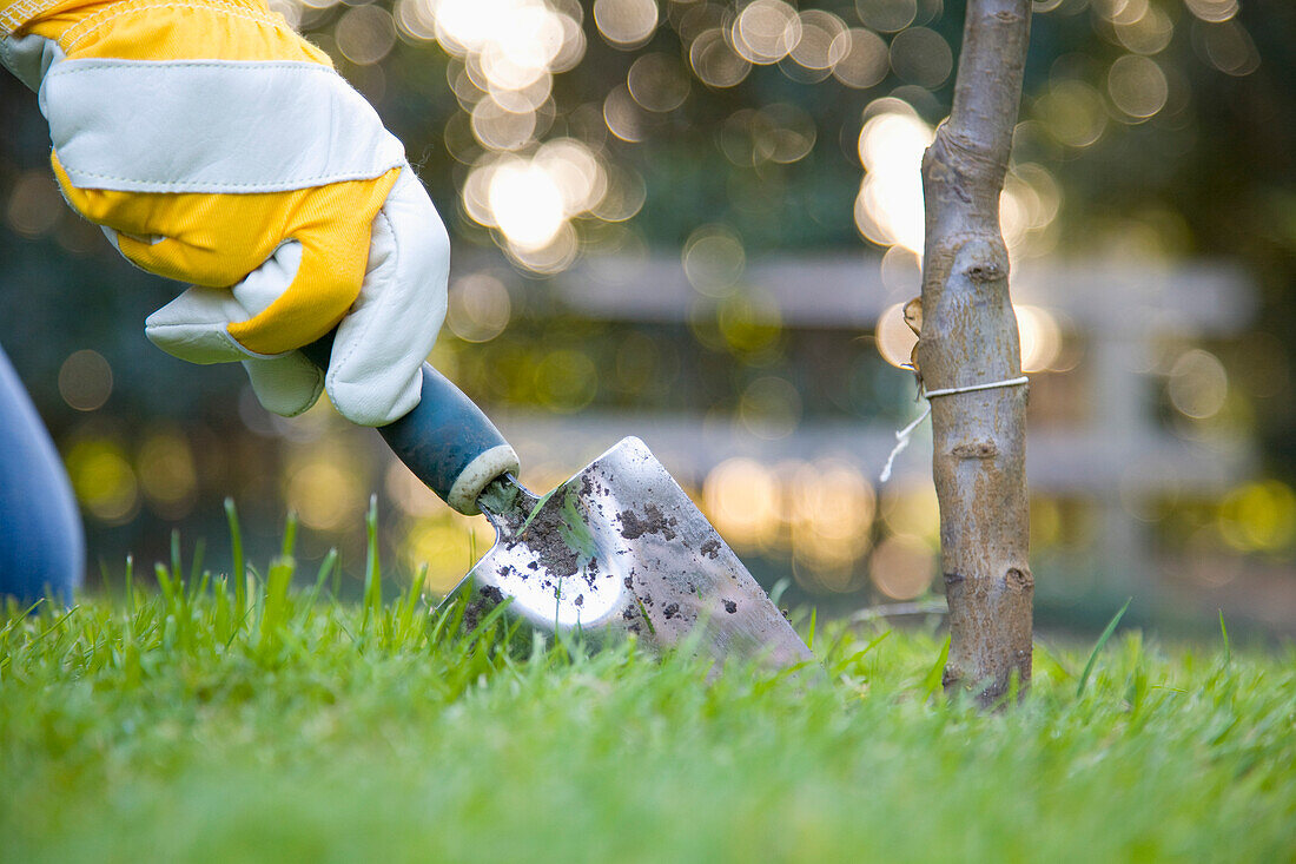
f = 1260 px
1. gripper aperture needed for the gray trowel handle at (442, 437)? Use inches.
1.4 inches.
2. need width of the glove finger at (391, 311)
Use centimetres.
3.4 centimetres.
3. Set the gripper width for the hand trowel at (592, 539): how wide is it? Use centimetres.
8.5 centimetres.
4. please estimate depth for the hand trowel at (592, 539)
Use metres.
0.520 metres.
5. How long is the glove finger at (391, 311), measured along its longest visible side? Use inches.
3.8 inches.
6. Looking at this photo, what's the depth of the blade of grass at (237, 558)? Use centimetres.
52.4 centimetres.
